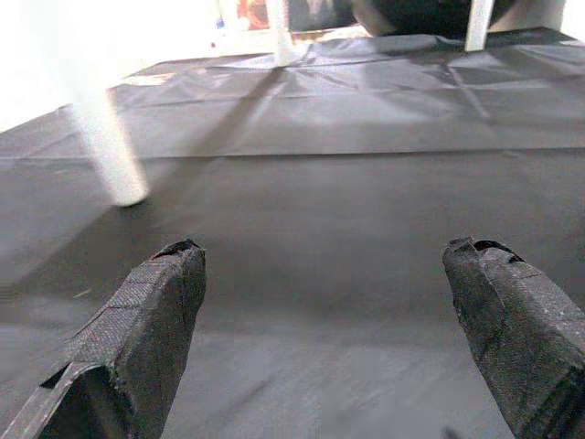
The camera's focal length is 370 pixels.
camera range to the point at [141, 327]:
67 millimeters
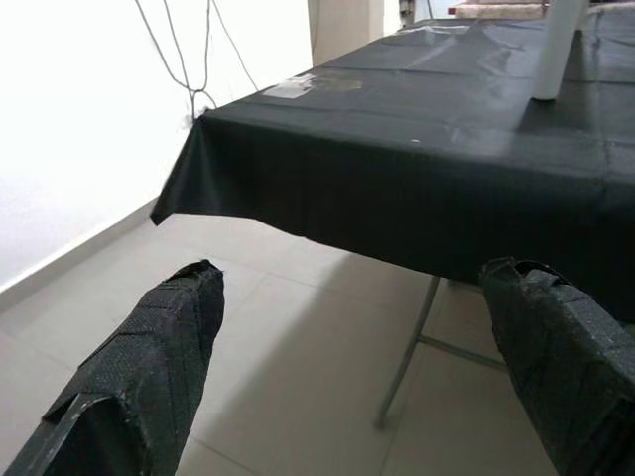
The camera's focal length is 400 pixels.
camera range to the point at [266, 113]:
432 millimeters
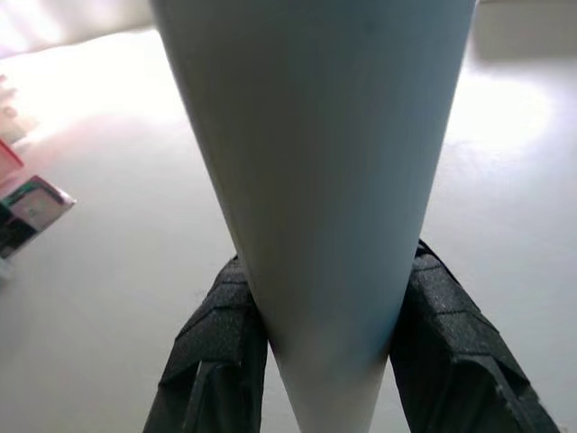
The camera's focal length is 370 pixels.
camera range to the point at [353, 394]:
85 millimeters
